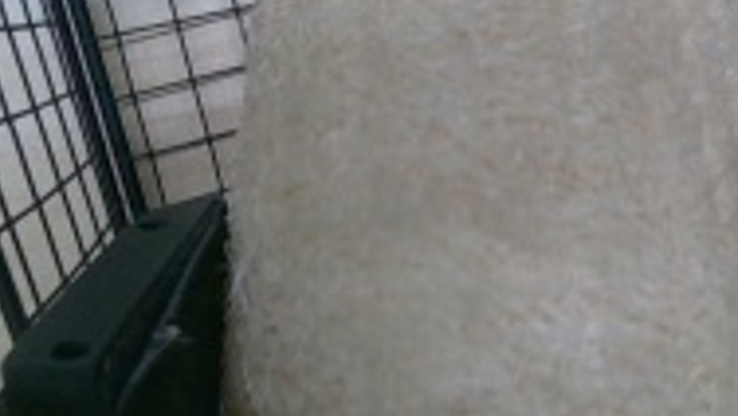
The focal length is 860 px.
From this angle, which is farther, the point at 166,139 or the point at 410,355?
the point at 166,139

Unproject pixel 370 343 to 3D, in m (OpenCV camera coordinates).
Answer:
(0.000, 0.012, 0.077)

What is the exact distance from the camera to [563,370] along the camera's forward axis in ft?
0.24

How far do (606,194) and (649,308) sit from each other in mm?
11

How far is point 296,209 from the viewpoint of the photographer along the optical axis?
0.08 metres

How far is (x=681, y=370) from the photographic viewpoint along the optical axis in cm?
7.5

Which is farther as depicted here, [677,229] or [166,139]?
[166,139]

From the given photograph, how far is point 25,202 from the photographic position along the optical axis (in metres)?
0.19

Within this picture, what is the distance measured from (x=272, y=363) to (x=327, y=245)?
12mm

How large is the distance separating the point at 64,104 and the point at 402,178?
0.428ft

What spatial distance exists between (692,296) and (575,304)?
1.2cm

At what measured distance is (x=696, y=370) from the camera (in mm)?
75

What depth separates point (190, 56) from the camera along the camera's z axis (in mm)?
188

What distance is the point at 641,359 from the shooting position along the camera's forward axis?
0.07m

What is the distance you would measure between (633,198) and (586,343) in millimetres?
14

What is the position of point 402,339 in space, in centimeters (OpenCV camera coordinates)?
(0.3, 1.2, 7.6)

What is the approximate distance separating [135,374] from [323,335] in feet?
0.06

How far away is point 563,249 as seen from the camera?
0.08 meters

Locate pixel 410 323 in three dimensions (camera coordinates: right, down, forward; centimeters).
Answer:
(0.4, 1.0, 7.6)

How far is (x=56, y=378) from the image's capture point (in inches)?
2.63
